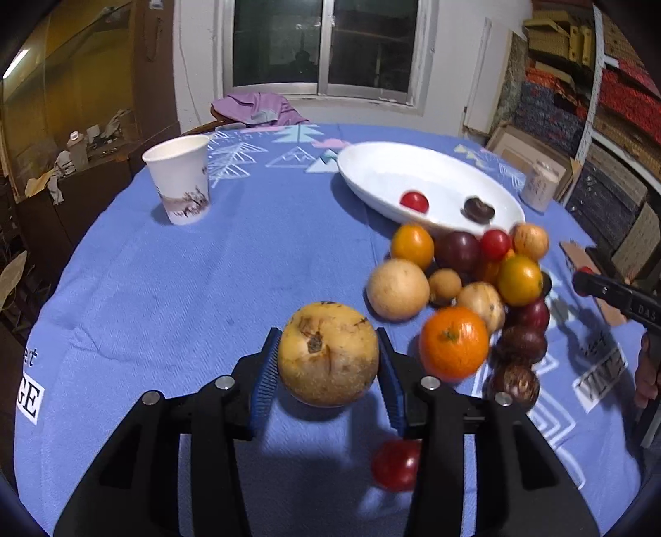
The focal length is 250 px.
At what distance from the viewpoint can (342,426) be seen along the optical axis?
12.1cm

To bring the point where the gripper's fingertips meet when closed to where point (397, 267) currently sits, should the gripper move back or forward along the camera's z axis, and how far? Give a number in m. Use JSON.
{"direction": "forward", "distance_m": 0.041}

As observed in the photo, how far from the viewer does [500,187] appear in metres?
0.308

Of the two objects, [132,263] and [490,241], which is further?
[132,263]

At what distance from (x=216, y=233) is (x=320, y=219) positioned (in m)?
0.107

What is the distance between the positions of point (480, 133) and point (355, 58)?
905 mm

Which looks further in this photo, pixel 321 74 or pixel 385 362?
pixel 321 74

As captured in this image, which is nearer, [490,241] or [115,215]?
[490,241]

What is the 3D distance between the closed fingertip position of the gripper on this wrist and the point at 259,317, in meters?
0.060

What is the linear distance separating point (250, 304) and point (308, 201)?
152mm

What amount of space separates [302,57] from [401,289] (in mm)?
1510

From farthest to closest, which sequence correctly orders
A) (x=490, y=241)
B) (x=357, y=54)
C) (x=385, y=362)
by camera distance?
1. (x=357, y=54)
2. (x=490, y=241)
3. (x=385, y=362)

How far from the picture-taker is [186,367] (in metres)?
0.135

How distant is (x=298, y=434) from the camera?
0.381 feet

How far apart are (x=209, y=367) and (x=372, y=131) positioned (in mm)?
568

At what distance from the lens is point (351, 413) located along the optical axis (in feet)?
0.418

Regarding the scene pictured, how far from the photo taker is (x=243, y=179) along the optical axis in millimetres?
320

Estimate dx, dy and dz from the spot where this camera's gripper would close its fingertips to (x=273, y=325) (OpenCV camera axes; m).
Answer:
(-0.035, 0.001, 0.035)

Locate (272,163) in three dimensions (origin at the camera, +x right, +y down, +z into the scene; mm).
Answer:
(-84, -169, 362)

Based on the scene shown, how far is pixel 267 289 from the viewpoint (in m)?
0.188

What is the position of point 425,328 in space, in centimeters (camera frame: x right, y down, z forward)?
(5.9, 3.3, 14.2)

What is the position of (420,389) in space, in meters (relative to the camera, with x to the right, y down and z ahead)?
(0.030, 0.037, 0.070)

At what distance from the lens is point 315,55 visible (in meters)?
1.036

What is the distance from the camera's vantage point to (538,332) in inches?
4.93

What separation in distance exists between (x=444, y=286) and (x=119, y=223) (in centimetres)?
35.3

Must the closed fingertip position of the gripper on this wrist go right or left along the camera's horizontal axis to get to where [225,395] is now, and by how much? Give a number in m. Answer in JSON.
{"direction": "left", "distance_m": 0.031}

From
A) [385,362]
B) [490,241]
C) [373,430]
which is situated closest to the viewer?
[385,362]
